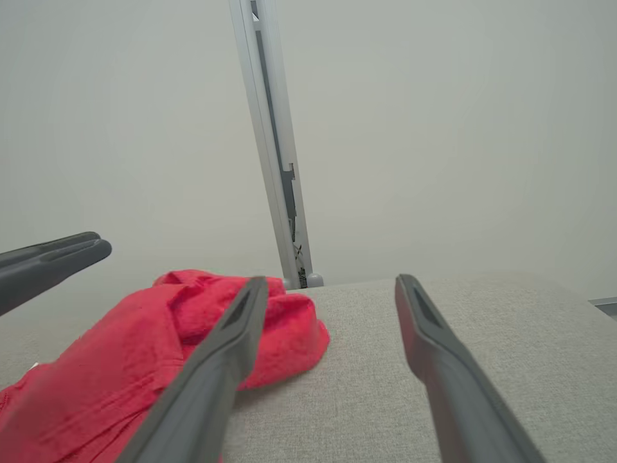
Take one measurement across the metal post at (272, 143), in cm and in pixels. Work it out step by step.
Real size ≈ 7.8 cm
Edges: (256, 146), (294, 139)
Apparent size = sqrt((294 - 256)^2 + (146 - 139)^2) = 39 px
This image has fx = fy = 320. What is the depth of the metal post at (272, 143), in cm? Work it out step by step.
Depth = focal length * real size / apparent size = 320 * 7.8 / 39 = 64.0 cm
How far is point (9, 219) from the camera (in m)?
0.651
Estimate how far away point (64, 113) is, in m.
0.594
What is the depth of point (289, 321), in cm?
27.6
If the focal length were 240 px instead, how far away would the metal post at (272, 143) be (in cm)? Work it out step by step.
Depth = focal length * real size / apparent size = 240 * 7.8 / 39 = 48.0 cm
